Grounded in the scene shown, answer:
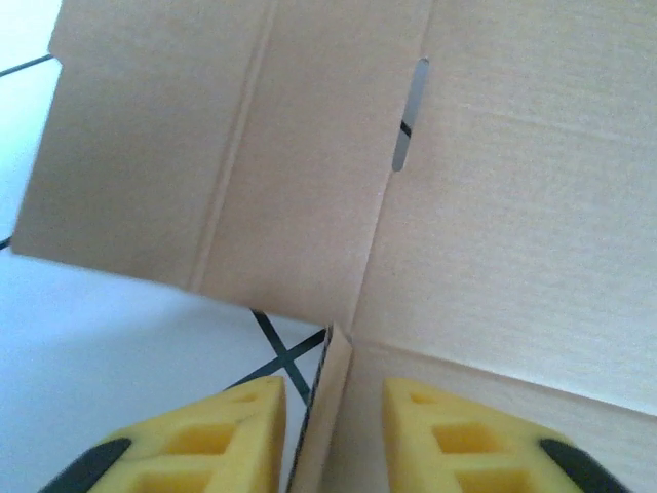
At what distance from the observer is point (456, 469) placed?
0.057 meters

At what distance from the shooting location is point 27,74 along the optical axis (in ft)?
0.676

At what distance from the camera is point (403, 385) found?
0.277 ft

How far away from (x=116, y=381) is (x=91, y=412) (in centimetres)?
1.2

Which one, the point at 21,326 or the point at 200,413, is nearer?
the point at 200,413

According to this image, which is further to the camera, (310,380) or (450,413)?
(310,380)

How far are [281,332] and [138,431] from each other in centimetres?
8.2

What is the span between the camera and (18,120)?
193 millimetres

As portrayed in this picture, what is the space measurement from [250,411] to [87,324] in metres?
0.106

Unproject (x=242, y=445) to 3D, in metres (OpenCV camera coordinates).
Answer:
(-0.013, 0.031, 0.063)

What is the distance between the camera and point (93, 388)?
0.139 metres

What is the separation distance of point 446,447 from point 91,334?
13.1 centimetres

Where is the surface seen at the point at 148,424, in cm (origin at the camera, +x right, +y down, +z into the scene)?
(-3.1, 3.0, 6.9)

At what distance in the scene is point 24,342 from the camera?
0.480 ft

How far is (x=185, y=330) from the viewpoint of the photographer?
5.82 inches

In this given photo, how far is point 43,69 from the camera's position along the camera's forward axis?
208 mm

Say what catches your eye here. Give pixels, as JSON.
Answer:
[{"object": "flat brown cardboard paper box", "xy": [493, 205]}]

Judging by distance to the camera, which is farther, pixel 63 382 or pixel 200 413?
pixel 63 382
